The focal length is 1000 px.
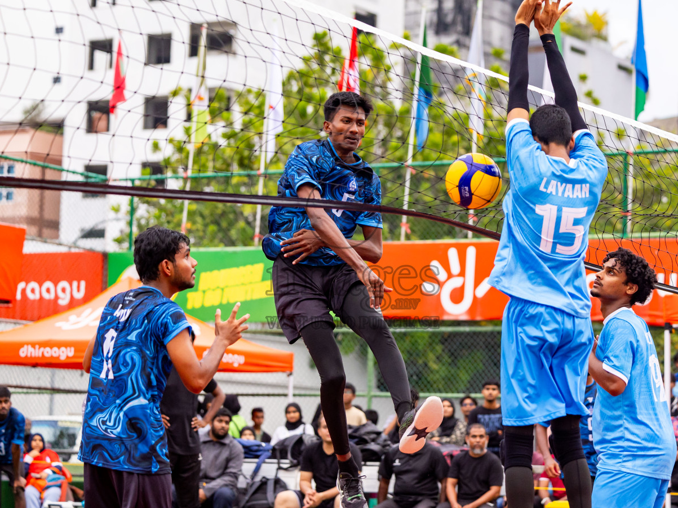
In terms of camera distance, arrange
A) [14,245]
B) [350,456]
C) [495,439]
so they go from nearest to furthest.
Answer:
[350,456] < [495,439] < [14,245]

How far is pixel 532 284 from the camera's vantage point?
4701 mm

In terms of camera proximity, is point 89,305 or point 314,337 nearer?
point 314,337

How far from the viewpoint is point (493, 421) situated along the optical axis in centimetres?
1255

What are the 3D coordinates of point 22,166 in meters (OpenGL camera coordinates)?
(-5.50, 1.52, -17.50)

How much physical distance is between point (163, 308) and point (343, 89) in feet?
37.0

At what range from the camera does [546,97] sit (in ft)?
29.3

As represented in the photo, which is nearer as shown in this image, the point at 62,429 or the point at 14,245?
the point at 14,245

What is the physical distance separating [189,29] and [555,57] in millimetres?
35993

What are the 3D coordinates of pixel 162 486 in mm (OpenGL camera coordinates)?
(-835, -1101, -4779)

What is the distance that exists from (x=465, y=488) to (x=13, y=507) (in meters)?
7.23

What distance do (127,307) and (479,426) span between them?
7.31 meters

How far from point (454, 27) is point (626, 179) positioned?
39511 mm

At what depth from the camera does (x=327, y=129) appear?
5.62m

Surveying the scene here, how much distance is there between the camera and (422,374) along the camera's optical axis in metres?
17.8

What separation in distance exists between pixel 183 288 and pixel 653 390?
260 centimetres

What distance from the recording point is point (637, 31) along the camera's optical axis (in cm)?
1653

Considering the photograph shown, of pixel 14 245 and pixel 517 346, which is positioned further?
pixel 14 245

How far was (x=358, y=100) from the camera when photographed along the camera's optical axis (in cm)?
555

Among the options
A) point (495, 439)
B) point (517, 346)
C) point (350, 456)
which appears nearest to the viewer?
point (517, 346)

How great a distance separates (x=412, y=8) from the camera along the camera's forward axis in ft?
167

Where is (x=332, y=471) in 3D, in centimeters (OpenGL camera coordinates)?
(-8, -250, -1155)

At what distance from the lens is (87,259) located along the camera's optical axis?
16.8 metres
